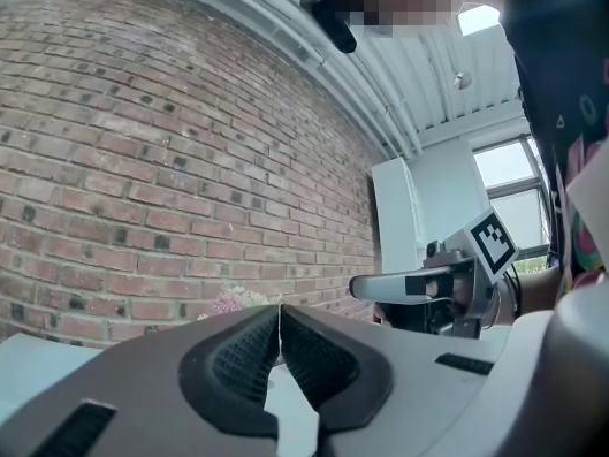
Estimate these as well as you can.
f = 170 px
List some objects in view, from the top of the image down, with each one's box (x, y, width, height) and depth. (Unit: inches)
- white cabinet: [372, 158, 54, 116], 45.7 in
- pink flower bouquet: [198, 284, 84, 36], 12.3 in

